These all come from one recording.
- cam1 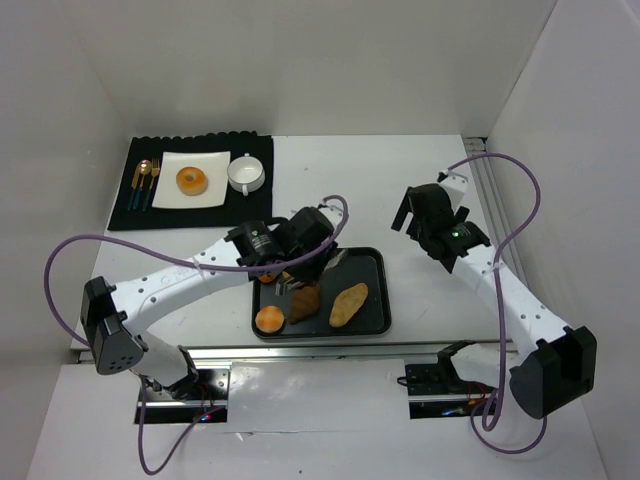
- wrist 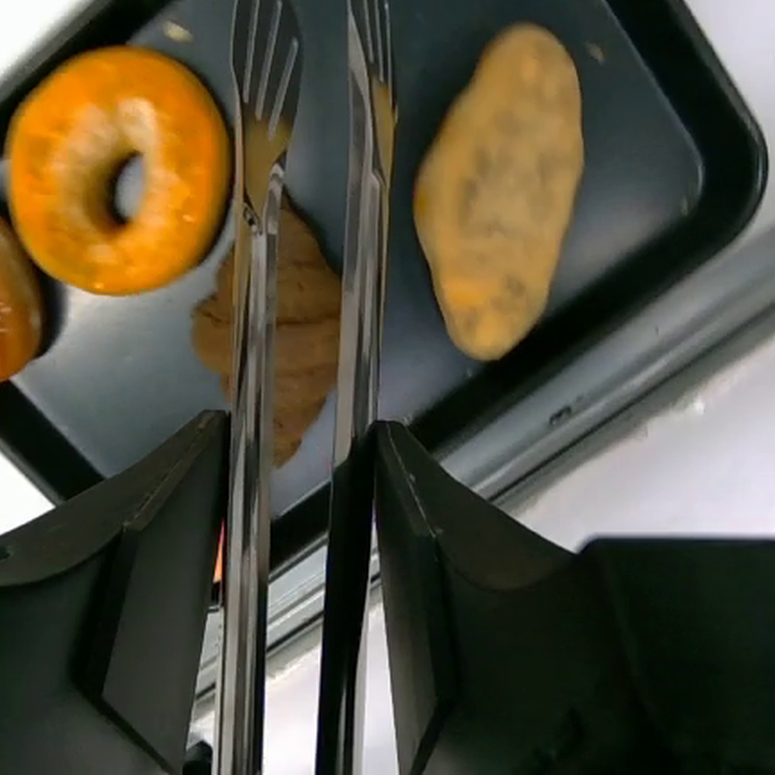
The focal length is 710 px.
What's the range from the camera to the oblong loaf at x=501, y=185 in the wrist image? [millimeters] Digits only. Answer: 273
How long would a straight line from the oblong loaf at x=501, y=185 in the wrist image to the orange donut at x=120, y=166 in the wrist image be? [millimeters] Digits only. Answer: 160
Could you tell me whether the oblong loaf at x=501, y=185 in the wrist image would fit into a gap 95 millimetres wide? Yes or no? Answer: yes
